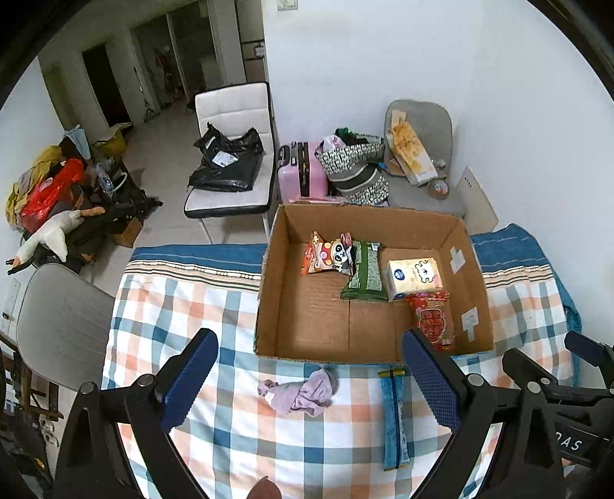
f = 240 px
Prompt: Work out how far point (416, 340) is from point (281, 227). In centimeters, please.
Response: 33.7

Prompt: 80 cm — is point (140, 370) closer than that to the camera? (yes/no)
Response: yes

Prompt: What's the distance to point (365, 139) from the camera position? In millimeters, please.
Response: 1105

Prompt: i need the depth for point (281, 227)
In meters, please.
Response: 0.405

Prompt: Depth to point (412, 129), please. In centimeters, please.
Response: 97.1

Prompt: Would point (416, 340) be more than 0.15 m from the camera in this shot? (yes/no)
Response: no

